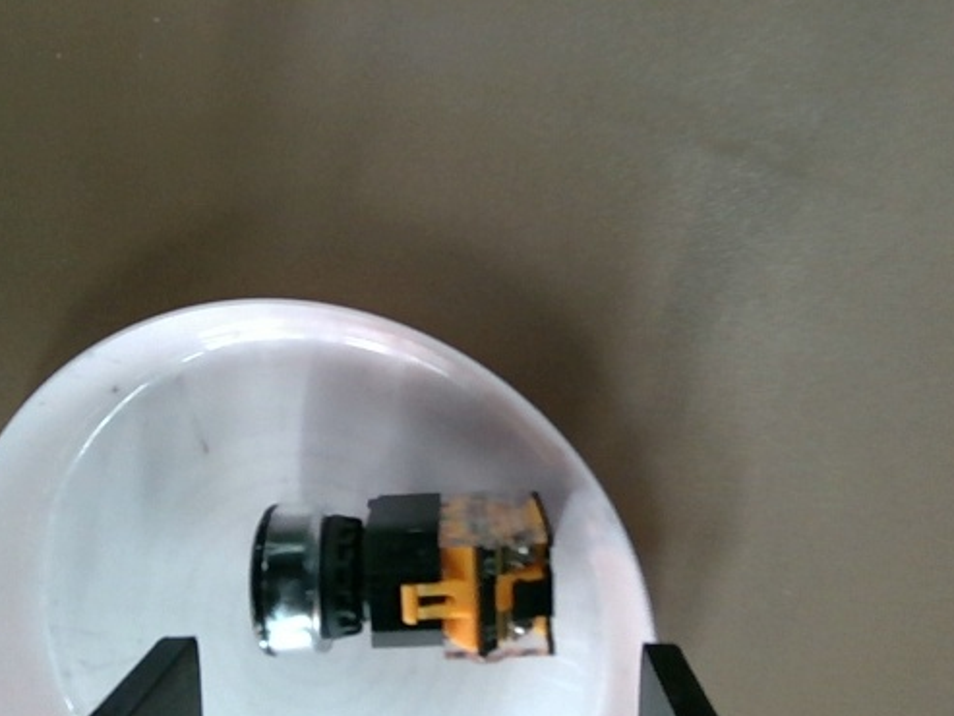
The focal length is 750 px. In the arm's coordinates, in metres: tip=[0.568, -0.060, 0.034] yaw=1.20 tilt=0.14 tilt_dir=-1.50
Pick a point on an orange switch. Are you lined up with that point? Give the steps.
Orange switch: pixel (403, 573)
Where the gripper would land: (430, 652)
Offset right in the picture ~ -0.004 m
Offset up in the picture ~ 0.020 m
Picture right, in the arm's axes = (cos(yaw), sin(yaw)) = (cos(1.20), sin(1.20)) = (0.362, 0.932)
Picture up, in the arm's axes = (-sin(yaw), cos(yaw)) = (-0.932, 0.362)
Move = offset right * picture right + offset up * picture up = -0.004 * (0.362, 0.932) + 0.020 * (-0.932, 0.362) = (-0.020, 0.004) m
Target = tip + move = (0.568, -0.060) + (-0.020, 0.004) = (0.548, -0.056) m
Length of the move = sqrt((-0.020)**2 + 0.004**2) = 0.02040 m
Lined up (within 0.02 m)? 0.02040 >= 0.02, so no
